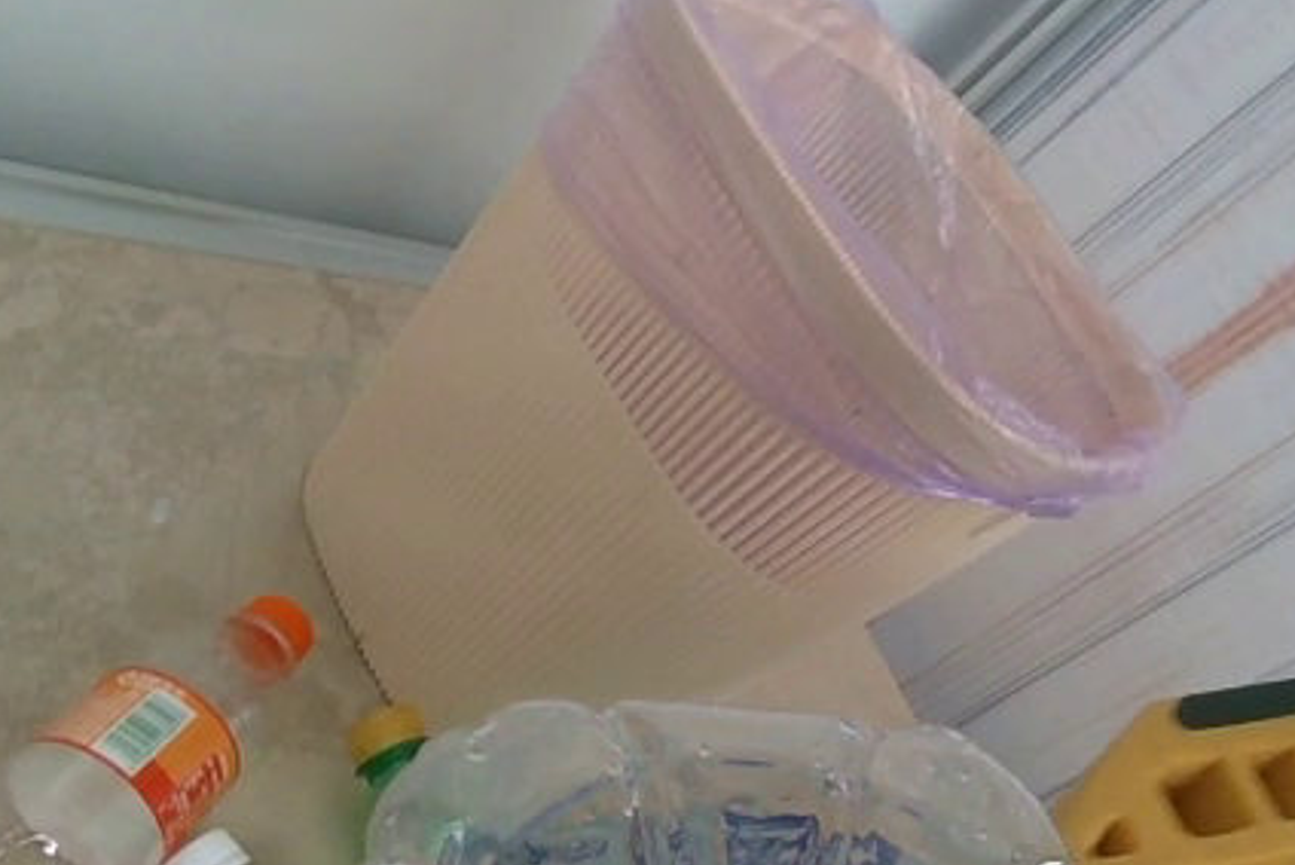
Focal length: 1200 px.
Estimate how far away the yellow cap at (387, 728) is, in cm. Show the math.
True size ≈ 2.9 cm
Edge pixels: (348, 745), (418, 715)
Size in the image = √((418 − 348)² + (745 − 715)²) = 76 px
Depth = focal length × true size ÷ size in the image = 1200 × 2.9 ÷ 76 = 45.8 cm
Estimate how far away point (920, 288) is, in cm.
59.3
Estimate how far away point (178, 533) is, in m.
0.51
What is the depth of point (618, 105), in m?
0.40
